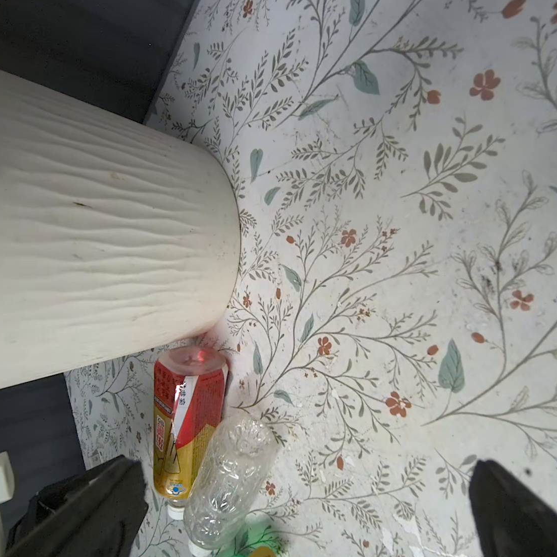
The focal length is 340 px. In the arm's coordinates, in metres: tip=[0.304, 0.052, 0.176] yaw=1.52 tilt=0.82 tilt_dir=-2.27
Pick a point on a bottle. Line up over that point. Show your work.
Bottle: pixel (239, 455)
Where the gripper would land: (468, 366)
Offset right in the picture ≈ -0.184 m
Offset up in the picture ≈ -0.095 m
Picture right, in the arm's axes = (cos(yaw), sin(yaw)) = (cos(1.52), sin(1.52)) = (0.051, 0.999)
Picture up, in the arm's axes = (-sin(yaw), cos(yaw)) = (-0.999, 0.051)
Move = offset right × picture right + offset up × picture up = -0.184 × (0.051, 0.999) + (-0.095) × (-0.999, 0.051) = (0.086, -0.189) m
Goal = tip + move = (0.304, 0.052) + (0.086, -0.189) = (0.390, -0.137) m
Distance to move = √(0.086² + (-0.189)²) = 0.208 m
Lined up before moving (within 0.02 m)? 0.208 ≥ 0.02, so no
